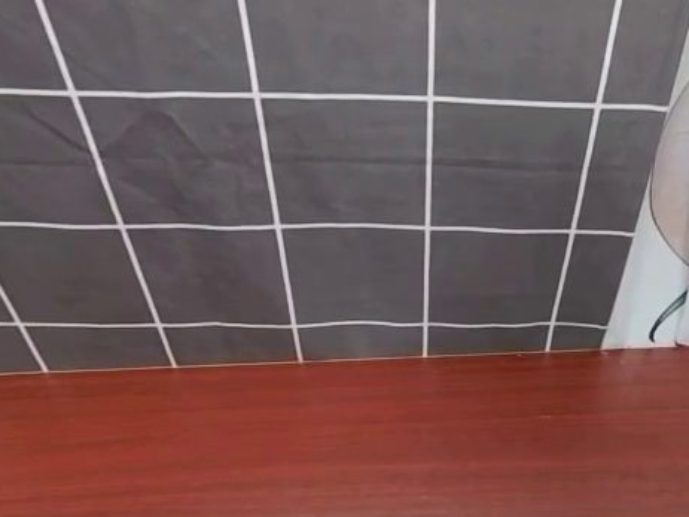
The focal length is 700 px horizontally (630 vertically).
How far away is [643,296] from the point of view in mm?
640

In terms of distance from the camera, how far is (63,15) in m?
0.504

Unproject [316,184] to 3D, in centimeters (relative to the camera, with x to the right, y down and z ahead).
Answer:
(-2.0, -6.6, 58.3)

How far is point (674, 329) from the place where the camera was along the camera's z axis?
2.144ft

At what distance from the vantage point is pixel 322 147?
0.557 m

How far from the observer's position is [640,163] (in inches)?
21.21

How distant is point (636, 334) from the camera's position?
666mm

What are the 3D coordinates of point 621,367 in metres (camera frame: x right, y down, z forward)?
(0.280, 0.122, 0.668)

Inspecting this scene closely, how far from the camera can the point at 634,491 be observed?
0.529 meters

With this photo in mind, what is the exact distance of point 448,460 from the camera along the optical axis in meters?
0.587

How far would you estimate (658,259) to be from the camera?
2.016 ft

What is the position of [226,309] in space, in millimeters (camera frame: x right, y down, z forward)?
(-107, 54, 683)
